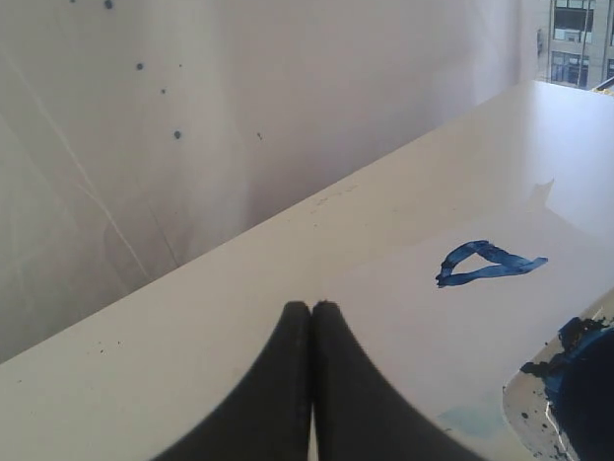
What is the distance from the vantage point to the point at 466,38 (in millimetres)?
856

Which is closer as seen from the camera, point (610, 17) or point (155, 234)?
point (155, 234)

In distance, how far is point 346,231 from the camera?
0.65 metres

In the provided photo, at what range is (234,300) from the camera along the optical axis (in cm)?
59.3

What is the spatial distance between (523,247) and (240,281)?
1.102 feet

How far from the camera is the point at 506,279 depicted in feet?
1.69

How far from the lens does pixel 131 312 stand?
2.034ft

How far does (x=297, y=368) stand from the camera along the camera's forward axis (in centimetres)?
8.6

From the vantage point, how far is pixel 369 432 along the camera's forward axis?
68mm

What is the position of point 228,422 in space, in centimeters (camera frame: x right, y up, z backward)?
(-1.1, -2.7, -7.0)

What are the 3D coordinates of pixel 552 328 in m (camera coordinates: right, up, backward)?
(0.225, -0.089, -0.455)

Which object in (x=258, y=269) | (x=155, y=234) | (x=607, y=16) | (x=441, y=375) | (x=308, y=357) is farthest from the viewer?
(x=607, y=16)

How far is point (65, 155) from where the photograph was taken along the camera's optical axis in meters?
0.61

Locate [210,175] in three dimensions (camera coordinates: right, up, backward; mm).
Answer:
(-144, 82, -719)

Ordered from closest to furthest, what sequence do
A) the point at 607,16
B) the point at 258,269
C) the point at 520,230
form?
1. the point at 520,230
2. the point at 258,269
3. the point at 607,16

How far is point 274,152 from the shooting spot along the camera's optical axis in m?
0.76

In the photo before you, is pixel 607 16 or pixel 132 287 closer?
pixel 132 287

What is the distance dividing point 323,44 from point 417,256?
35.7 centimetres

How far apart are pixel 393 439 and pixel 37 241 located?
2.210 ft

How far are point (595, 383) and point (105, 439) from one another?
436 mm

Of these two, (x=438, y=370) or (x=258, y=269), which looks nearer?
(x=438, y=370)

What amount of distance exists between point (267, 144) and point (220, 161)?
0.261 ft

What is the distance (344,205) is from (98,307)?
0.39 m
